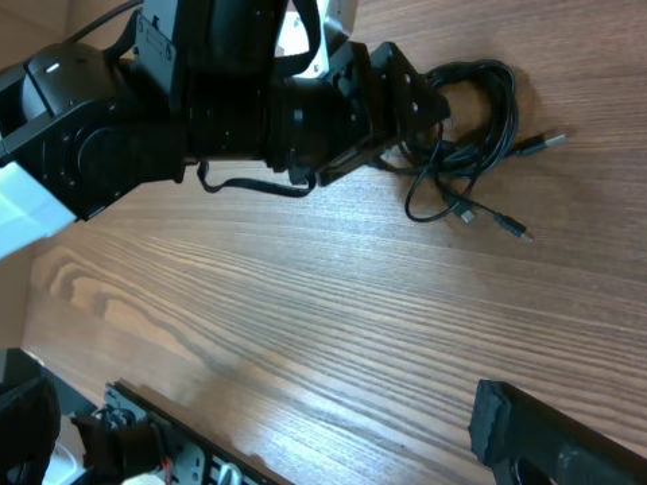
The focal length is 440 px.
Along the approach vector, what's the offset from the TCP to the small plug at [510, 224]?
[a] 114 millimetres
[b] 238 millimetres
b
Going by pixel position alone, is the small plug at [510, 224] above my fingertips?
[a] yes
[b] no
a
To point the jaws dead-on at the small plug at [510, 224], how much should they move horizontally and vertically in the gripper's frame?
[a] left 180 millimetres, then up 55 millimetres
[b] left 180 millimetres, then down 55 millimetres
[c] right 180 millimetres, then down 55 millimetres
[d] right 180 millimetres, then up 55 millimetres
c
